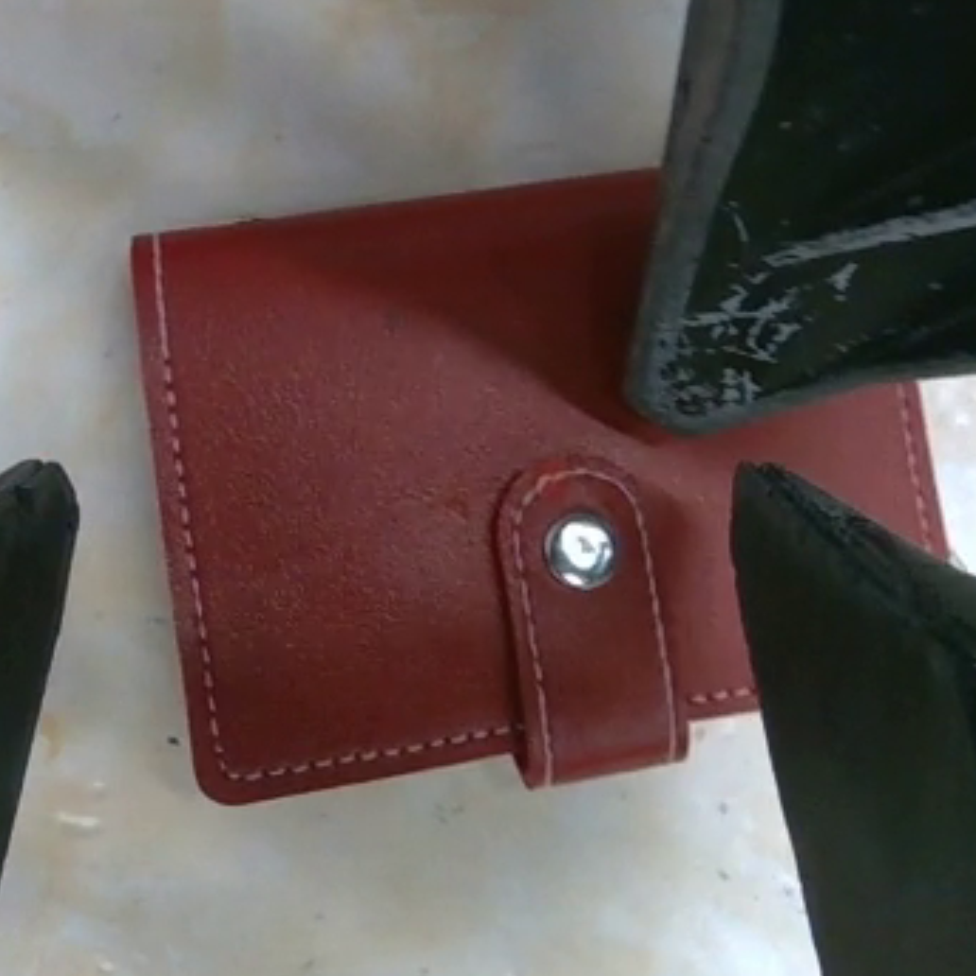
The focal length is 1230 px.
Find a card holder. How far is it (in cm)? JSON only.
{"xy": [392, 480], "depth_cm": 16.0}
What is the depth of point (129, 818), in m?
0.171
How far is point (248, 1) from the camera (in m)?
0.183
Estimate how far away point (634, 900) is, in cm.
17.4
